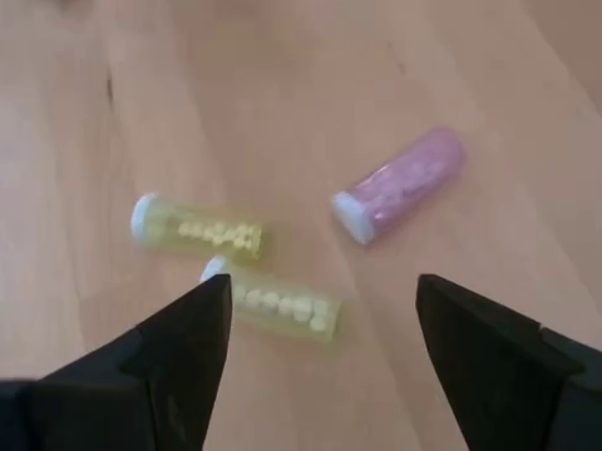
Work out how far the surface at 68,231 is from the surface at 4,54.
Estimated: 147 millimeters.

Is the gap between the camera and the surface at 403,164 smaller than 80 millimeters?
no

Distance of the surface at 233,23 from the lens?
Looks like 249 millimeters.

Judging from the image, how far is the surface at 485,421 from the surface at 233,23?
approx 248 millimeters

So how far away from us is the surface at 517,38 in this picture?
Its depth is about 217 millimeters.

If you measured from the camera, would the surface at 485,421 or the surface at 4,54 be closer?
Looks like the surface at 485,421.

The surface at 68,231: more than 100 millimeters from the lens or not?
yes

